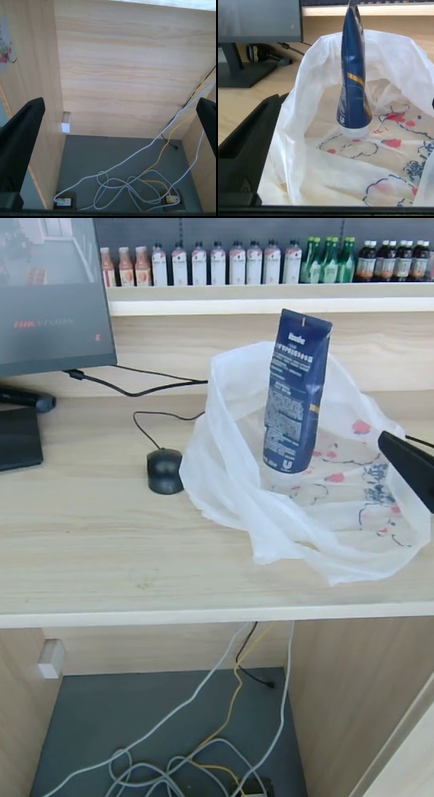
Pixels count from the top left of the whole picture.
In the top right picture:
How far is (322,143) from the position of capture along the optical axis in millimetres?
309

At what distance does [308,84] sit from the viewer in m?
0.326

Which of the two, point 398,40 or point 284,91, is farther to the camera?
point 284,91

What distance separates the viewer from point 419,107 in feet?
1.088

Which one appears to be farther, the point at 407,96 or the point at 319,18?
the point at 319,18

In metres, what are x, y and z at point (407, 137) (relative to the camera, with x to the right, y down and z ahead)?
(0.129, 0.047, 0.300)

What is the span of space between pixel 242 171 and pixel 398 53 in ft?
1.020

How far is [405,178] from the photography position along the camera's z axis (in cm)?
23.2

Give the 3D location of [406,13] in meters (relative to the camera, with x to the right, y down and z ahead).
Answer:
(0.156, -0.185, 0.369)

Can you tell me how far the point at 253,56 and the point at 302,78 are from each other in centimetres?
49.5

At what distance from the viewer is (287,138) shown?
23.9 centimetres

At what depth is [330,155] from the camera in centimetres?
28.5

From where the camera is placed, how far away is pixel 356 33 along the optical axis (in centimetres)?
21.8

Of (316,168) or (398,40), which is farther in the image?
(398,40)

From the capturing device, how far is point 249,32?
1.766ft

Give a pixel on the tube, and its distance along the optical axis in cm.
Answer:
(353,78), 24.5 cm

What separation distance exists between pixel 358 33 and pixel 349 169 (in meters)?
0.169

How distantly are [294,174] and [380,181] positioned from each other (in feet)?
0.337
